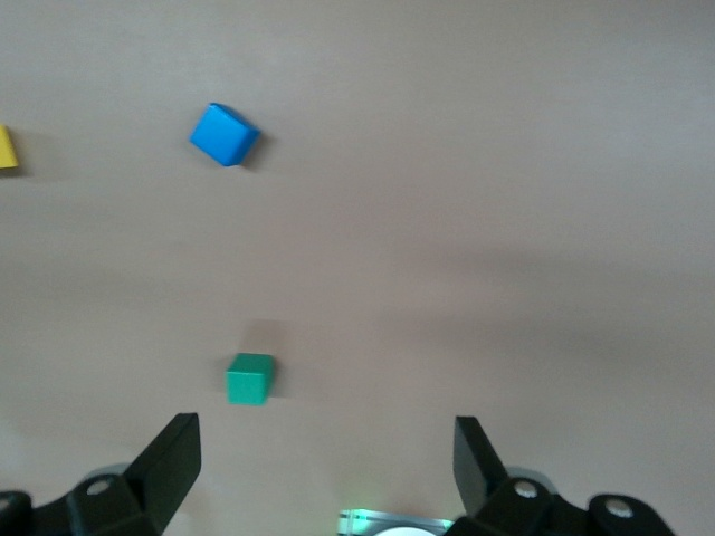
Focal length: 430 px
**Treating the picture as a map oriented with south at the top, which is further south: the small bright blue cube at pixel (225, 134) or the green cube at pixel (249, 374)?**
the small bright blue cube

**Of the two upright gridlines in a rule-of-thirds overlay, which one, right or left, is closer to the green cube at pixel (249, 374)?**
left

**If the photo were rotated 90 degrees clockwise, which would be further left: the green cube at pixel (249, 374) or the small bright blue cube at pixel (225, 134)?**
the green cube

**For the small bright blue cube at pixel (225, 134) to come early in a sideways sweep across the picture, which side should the sweep start on, left or right?**
left

